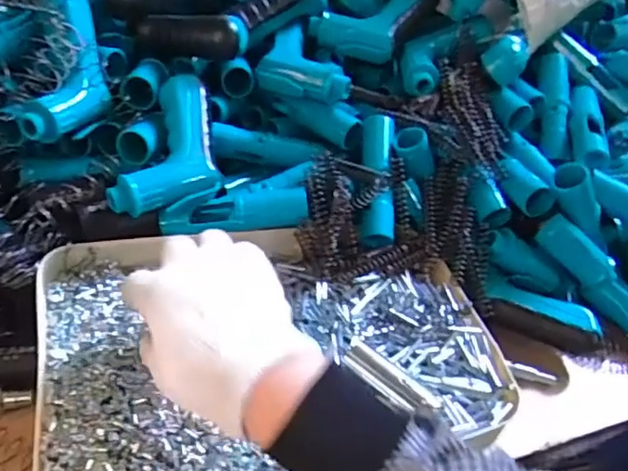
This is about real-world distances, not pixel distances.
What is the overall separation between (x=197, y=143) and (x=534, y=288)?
328 millimetres

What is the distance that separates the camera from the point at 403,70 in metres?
0.594

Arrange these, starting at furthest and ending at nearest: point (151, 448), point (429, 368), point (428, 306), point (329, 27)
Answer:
point (329, 27) > point (428, 306) > point (429, 368) > point (151, 448)

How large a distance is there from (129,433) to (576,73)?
0.588 m

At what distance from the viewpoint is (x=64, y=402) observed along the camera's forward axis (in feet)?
1.183

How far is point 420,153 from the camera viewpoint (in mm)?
534

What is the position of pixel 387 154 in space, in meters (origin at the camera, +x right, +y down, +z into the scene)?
(0.067, -0.074, 0.540)

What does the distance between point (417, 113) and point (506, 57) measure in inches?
4.48

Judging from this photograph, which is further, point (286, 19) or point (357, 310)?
point (286, 19)

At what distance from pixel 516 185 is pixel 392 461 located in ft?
1.072

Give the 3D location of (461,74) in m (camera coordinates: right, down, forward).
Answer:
(0.145, -0.158, 0.589)

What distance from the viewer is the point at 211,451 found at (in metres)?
0.355

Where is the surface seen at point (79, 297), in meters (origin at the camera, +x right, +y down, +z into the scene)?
(-0.178, 0.047, 0.439)

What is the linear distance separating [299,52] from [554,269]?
1.047 feet

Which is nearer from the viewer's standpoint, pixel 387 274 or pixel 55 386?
pixel 55 386

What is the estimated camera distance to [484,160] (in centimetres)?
53.8

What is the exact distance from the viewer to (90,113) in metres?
0.482

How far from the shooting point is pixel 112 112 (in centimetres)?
49.9

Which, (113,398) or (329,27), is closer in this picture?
(113,398)

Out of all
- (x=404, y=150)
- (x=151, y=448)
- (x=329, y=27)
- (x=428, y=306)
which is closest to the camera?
(x=151, y=448)

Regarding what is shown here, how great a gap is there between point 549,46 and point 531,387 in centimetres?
37.7

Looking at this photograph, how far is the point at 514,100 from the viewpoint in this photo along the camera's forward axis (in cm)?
58.6

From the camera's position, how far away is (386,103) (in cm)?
58.9
